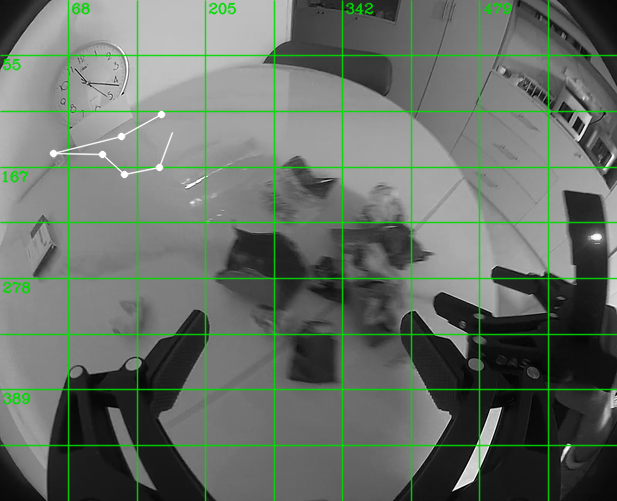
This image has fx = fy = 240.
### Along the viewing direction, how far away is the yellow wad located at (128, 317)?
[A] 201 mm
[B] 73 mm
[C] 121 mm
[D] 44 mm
A

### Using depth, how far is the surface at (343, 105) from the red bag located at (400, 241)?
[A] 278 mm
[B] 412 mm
B

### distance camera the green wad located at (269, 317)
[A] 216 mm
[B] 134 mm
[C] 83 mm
A

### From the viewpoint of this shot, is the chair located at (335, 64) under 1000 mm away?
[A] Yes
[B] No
A

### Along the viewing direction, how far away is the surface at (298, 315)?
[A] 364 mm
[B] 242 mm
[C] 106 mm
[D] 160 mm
B

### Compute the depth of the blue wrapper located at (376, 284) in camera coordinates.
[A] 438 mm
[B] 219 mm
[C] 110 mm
B

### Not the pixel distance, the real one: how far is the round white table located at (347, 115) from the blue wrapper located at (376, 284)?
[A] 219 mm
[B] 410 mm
B

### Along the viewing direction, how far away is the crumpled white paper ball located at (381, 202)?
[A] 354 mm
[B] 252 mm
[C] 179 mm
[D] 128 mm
B

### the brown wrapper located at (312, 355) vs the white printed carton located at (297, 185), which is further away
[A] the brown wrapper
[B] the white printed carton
B

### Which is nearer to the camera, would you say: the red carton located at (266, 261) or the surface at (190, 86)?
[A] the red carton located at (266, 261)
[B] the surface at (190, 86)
A

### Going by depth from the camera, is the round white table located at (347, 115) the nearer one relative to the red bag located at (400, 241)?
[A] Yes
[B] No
B

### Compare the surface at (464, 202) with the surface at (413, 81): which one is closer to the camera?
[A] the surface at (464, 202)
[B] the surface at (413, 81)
A

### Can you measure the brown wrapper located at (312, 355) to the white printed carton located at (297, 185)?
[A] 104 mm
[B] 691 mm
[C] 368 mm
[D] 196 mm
D

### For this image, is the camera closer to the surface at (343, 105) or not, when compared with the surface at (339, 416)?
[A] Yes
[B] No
B

